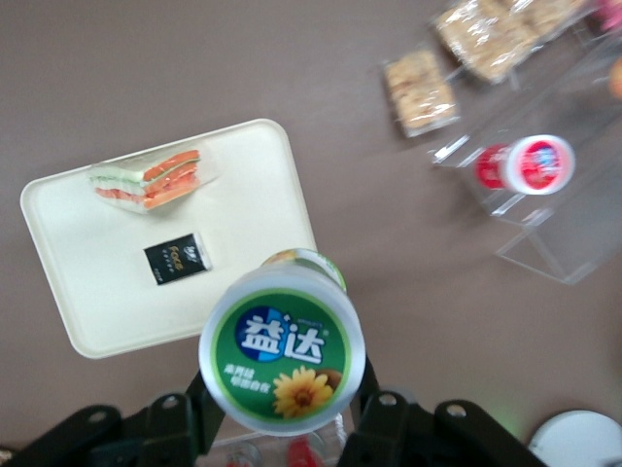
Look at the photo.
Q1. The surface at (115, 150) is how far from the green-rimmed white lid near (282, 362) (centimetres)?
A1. 50 centimetres

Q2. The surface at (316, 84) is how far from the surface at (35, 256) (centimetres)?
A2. 47 centimetres

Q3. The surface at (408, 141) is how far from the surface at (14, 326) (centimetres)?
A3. 63 centimetres

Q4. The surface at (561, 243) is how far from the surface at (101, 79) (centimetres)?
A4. 67 centimetres

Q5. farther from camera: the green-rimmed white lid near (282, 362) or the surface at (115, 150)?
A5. the surface at (115, 150)

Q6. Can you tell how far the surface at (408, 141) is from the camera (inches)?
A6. 20 inches

